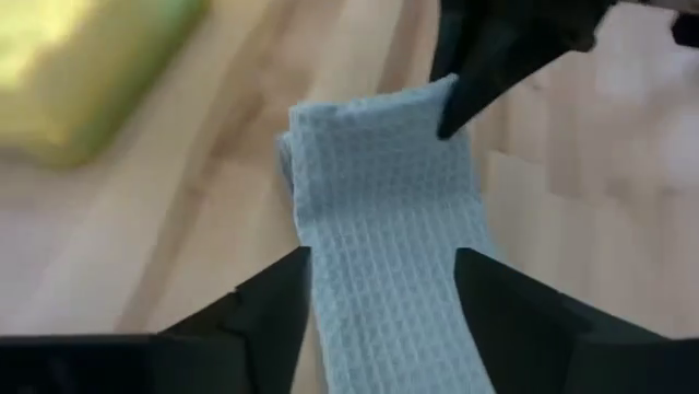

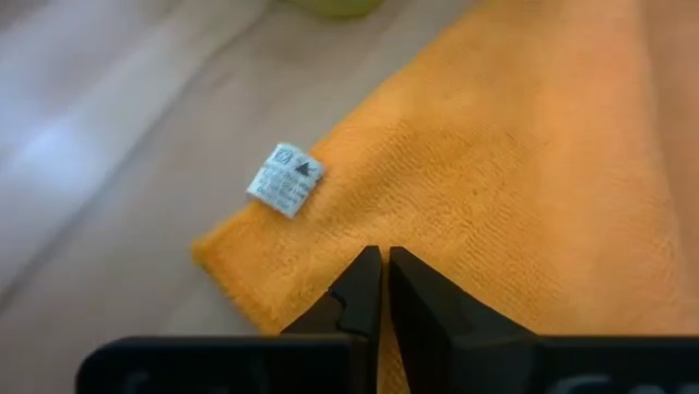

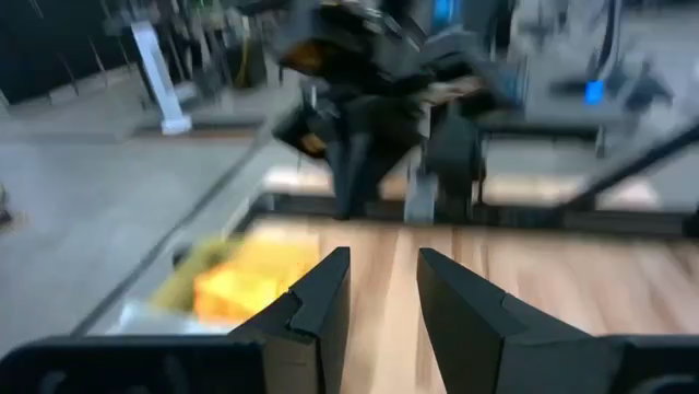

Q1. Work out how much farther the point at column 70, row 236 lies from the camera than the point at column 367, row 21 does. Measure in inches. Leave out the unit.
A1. 73.5

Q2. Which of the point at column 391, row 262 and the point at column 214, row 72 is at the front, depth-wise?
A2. point at column 391, row 262

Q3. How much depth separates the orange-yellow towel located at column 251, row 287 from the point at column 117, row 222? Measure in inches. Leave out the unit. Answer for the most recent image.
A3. 67.5

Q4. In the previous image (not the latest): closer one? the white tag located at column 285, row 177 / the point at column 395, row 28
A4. white tag located at column 285, row 177

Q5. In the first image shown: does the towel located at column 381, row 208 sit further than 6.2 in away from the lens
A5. Yep.

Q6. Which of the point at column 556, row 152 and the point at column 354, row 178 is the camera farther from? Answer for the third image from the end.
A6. point at column 556, row 152

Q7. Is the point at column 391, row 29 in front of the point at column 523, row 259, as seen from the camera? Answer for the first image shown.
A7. Nope.

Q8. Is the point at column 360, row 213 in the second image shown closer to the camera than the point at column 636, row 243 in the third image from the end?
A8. Yep.

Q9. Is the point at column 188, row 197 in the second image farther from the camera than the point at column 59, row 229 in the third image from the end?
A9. Nope.

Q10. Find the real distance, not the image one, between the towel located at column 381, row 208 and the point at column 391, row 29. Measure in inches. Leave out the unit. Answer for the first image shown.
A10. 6.3

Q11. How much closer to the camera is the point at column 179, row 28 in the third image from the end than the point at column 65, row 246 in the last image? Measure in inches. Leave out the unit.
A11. 69.9

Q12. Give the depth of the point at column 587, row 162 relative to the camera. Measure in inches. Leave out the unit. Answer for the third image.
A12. 85.8

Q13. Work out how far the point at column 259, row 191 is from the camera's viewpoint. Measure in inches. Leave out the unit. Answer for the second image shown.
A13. 4.3

